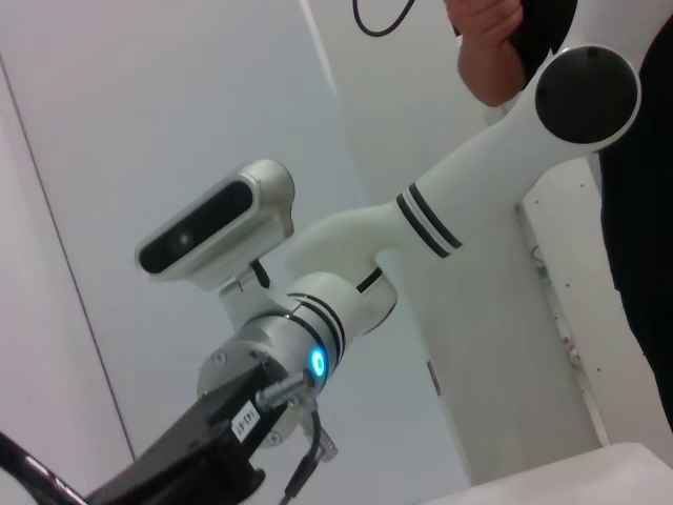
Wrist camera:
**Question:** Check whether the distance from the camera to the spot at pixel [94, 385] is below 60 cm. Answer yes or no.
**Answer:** No.

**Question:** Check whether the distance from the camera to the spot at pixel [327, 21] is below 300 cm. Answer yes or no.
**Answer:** Yes.

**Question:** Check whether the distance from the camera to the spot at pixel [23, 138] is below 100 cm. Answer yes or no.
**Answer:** Yes.

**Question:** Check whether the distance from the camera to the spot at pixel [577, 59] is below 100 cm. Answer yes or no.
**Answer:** Yes.

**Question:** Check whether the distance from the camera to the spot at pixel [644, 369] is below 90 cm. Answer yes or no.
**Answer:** No.

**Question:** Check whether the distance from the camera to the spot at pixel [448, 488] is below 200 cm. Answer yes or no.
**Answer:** Yes.

